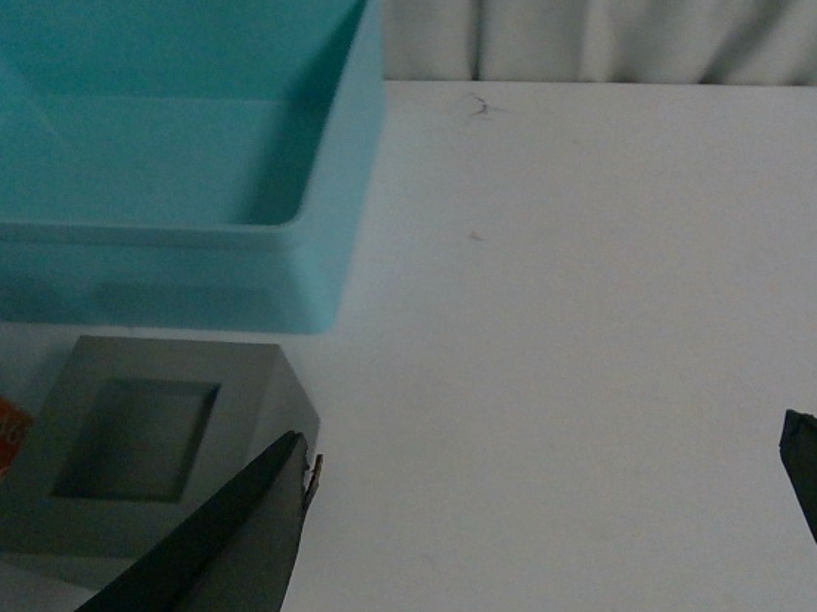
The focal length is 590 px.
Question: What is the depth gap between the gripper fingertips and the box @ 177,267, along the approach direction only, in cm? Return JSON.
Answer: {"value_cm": 18.4}

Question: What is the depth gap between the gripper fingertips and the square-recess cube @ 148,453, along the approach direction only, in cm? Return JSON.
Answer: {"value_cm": 9.4}

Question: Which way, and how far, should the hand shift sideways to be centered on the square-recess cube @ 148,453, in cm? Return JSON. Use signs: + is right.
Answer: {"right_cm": -13.7}

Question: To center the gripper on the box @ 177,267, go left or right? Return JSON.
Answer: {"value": "left"}

